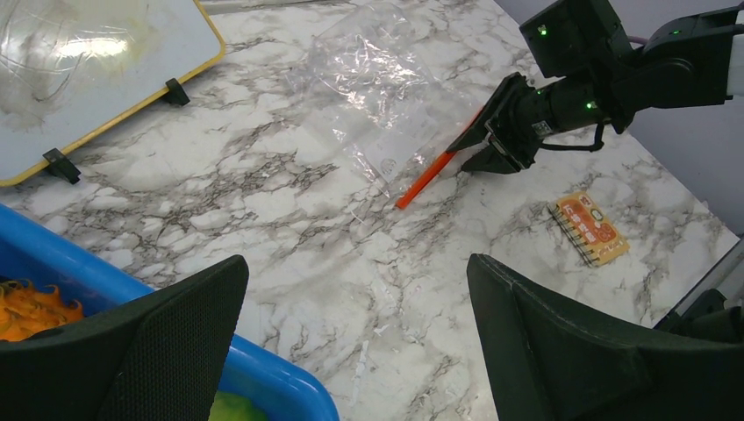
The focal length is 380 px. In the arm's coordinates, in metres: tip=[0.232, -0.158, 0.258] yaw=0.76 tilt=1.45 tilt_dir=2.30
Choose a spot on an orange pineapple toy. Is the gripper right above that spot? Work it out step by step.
Orange pineapple toy: pixel (34, 311)
Where the gripper would land: (301, 374)
Offset right in the picture ≈ -0.174 m
Offset up in the picture ≈ 0.011 m
Picture right, in the arm's axes = (cos(yaw), sin(yaw)) = (cos(0.76), sin(0.76)) = (0.725, 0.689)
Picture up, in the arm's axes = (-sin(yaw), cos(yaw)) = (-0.689, 0.725)
Move = offset right × picture right + offset up × picture up = -0.174 × (0.725, 0.689) + 0.011 × (-0.689, 0.725) = (-0.134, -0.112) m
Goal = tip + move = (0.232, -0.158) + (-0.134, -0.112) = (0.098, -0.270) m
Length of the move = √((-0.134)² + (-0.112)²) = 0.175 m
Lined up (within 0.02 m)? 0.175 ≥ 0.02, so no
